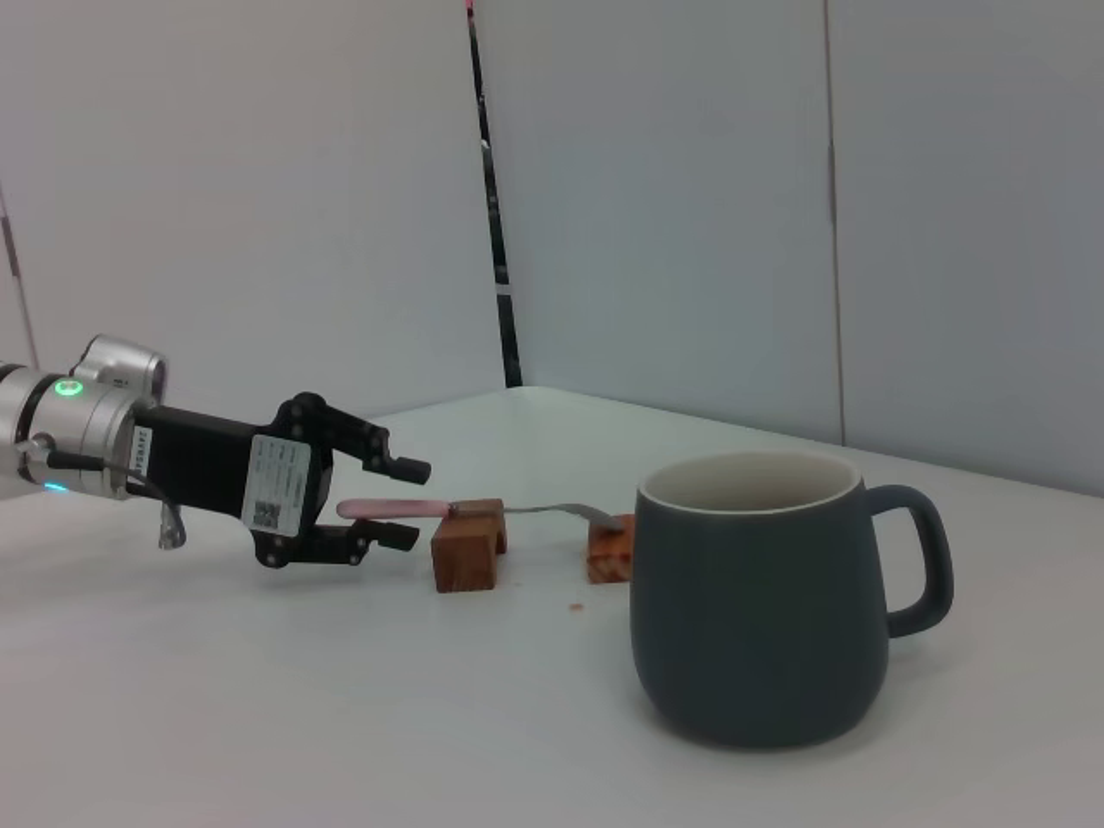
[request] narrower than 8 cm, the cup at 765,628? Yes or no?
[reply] no
